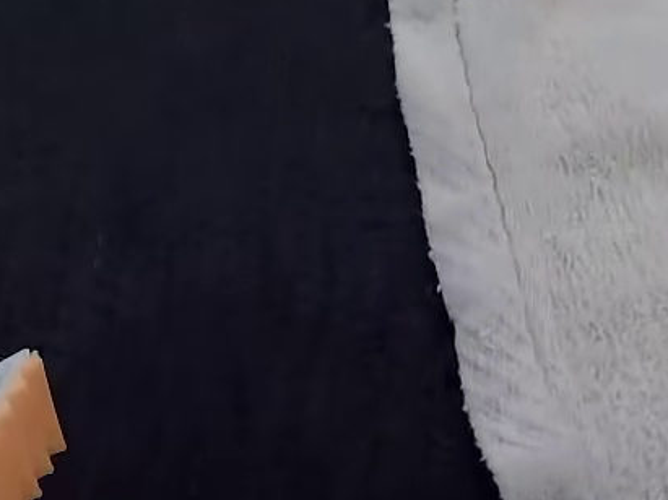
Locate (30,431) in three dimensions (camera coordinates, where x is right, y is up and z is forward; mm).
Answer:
(-43, -26, 118)

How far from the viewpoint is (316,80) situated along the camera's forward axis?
16.8 centimetres

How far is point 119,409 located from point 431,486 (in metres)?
0.052

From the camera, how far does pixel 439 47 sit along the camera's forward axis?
0.556 ft

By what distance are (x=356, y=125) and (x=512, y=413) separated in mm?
59

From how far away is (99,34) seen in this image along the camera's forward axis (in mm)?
176

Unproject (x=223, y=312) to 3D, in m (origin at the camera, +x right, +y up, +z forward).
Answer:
(-0.019, -0.010, 0.149)

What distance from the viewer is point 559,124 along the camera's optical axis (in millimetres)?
161

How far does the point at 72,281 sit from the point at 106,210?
0.049ft

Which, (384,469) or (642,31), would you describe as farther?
(642,31)

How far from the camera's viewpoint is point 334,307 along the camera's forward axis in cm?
14.8

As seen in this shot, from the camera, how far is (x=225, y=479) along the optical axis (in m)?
0.137

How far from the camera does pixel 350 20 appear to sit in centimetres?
17.3

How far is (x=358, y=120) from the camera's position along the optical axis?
0.536 feet

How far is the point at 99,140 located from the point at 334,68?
47 millimetres

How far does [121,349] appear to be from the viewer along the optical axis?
14.7 centimetres

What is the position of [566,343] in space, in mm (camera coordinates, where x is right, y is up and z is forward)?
(38, -15, 143)

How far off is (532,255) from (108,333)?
0.241 feet

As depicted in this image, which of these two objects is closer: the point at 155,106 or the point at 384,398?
the point at 384,398

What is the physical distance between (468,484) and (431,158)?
58mm
